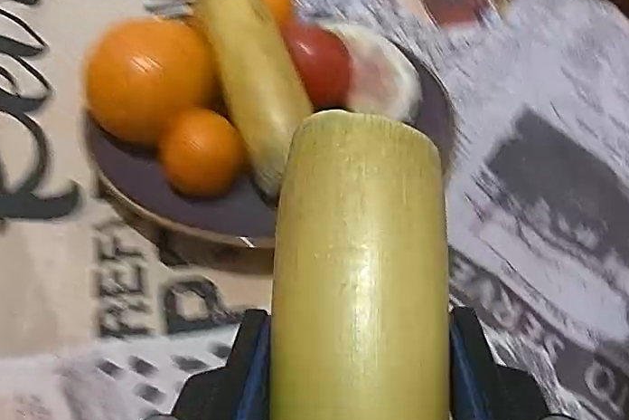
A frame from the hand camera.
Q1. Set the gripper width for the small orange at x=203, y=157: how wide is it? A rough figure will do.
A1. 4 cm

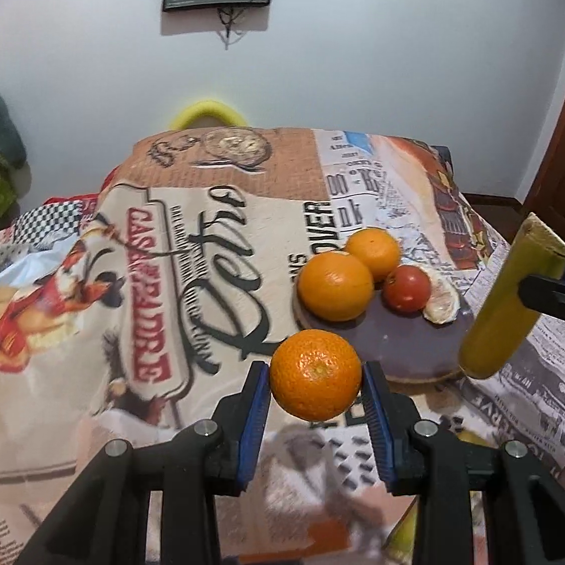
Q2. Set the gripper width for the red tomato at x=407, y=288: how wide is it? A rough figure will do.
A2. 5 cm

